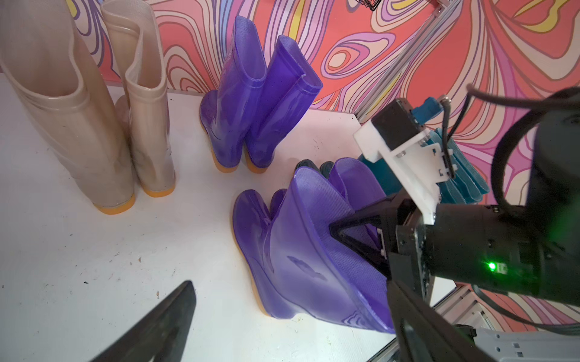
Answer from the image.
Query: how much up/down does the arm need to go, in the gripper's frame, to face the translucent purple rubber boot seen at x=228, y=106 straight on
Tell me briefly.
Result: Approximately 0.033 m up.
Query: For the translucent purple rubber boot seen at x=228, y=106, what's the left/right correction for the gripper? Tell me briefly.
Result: Looks like 0.108 m to the left.
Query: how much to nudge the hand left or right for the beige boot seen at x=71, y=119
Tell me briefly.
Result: Estimate: 0.197 m to the left.
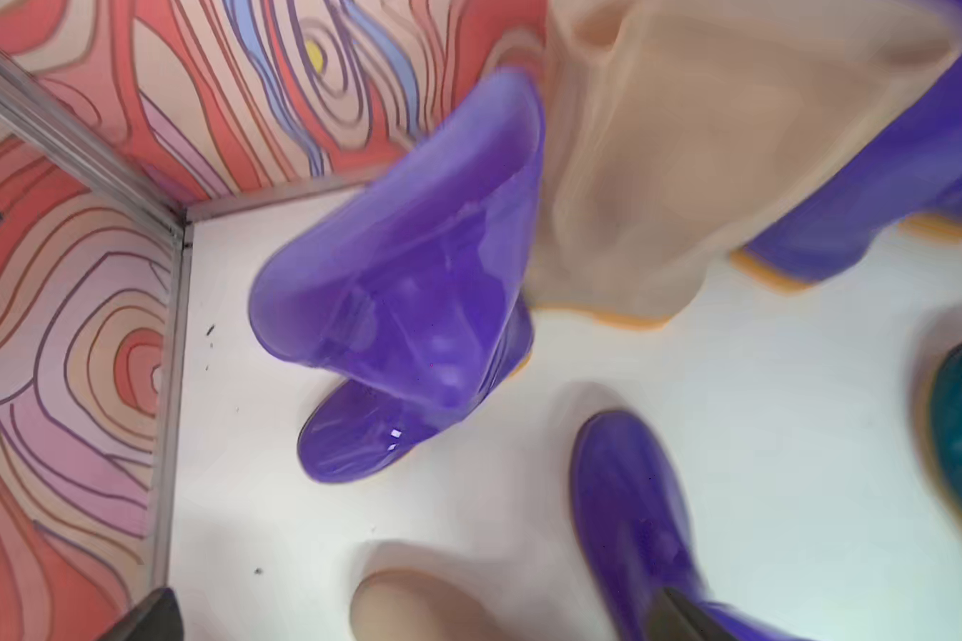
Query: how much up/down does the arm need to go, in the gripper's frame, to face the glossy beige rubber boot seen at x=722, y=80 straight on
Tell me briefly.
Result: Approximately 0.091 m up.
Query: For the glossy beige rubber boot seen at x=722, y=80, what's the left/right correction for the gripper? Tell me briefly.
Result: Looks like 0.141 m to the right.
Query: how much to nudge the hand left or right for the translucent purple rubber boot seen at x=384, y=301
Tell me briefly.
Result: Estimate: 0.013 m to the left.
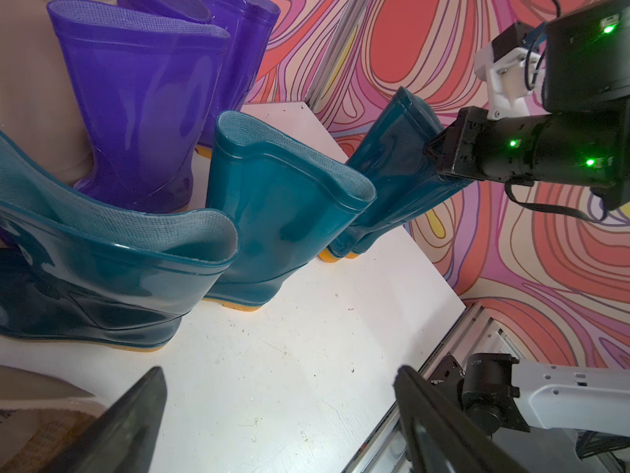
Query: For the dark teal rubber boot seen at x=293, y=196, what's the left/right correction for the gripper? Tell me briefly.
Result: Looks like 0.013 m to the right.
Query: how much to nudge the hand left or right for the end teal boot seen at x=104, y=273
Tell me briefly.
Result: Estimate: 0.106 m to the left.
